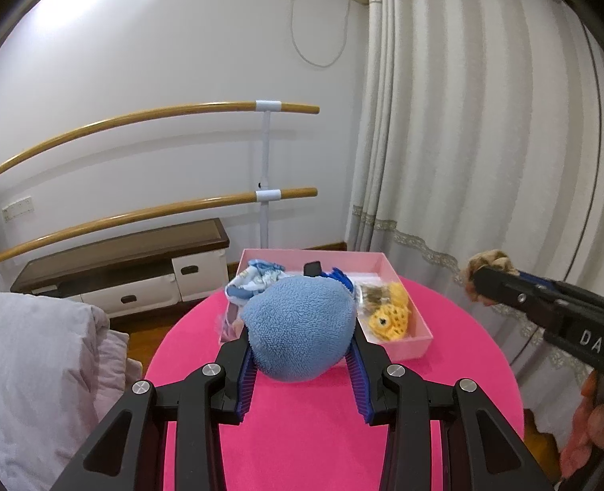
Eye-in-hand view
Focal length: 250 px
Estimate the distance from the camera to the point at (274, 182). Say it as you would aloud.
one hundred sixty centimetres
Which is nearer in depth, the point at (392, 313) or the point at (279, 328)?
the point at (279, 328)
How far from the point at (331, 166) is the point at (279, 328)? Say it as you would aloud.
one hundred seventy-eight centimetres
Which is the more distant of the point at (266, 394) and the point at (354, 198)?
the point at (354, 198)
